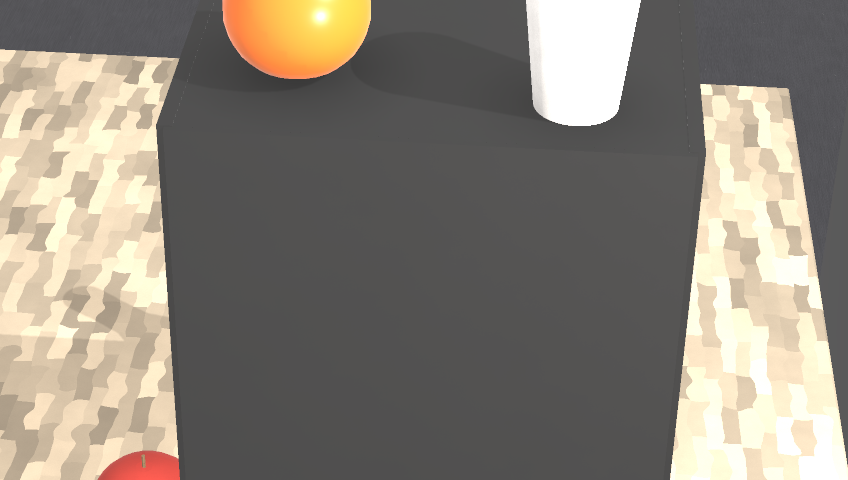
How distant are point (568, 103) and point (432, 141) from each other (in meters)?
0.074

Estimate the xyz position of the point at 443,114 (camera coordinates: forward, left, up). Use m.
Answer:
(1.069, -0.010, 0.066)

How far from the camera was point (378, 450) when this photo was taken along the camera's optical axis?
3.815 ft

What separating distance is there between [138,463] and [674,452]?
422 millimetres

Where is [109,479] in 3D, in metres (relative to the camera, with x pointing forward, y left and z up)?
(1.439, 0.224, -0.170)

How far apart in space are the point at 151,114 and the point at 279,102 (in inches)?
36.97

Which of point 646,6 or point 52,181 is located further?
point 52,181

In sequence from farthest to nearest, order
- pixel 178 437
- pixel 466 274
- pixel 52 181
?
pixel 52 181
pixel 178 437
pixel 466 274

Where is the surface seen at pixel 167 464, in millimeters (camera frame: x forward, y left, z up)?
(1447, 183, -160)

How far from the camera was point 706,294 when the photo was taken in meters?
1.757

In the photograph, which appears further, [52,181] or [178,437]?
[52,181]

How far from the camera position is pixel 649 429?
1.140m

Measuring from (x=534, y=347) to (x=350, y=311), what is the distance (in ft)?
0.338

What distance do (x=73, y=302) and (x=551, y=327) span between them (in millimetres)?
728

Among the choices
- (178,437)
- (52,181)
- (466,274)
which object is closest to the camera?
(466,274)

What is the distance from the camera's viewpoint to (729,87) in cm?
205.8

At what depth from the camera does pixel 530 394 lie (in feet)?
3.714

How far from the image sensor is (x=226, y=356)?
1.132m

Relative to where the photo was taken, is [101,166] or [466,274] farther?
[101,166]

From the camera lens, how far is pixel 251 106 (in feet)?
3.520

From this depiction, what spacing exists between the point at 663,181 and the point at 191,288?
0.264 m

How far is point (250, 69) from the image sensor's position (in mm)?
1106

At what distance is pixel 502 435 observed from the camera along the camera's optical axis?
1150mm
